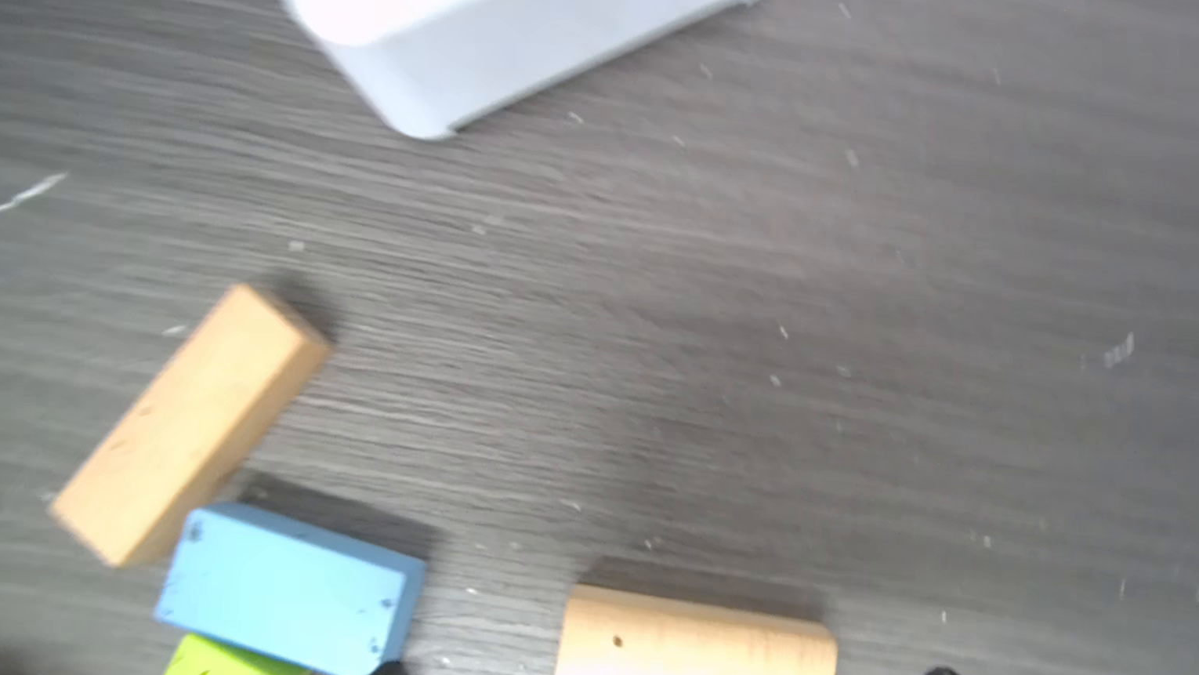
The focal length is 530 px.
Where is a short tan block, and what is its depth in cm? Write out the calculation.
Pixel: (227, 382)
Endpoints: (91, 549), (290, 310)
Size in the image = sqrt((290 - 91)**2 + (549 - 310)**2) = 311 px
True size ~ 8.2 cm
Depth = focal length * true size / size in the image = 530 * 8.2 / 311 = 14.0 cm
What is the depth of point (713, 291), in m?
0.162
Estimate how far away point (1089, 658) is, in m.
0.154
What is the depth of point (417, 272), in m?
0.162
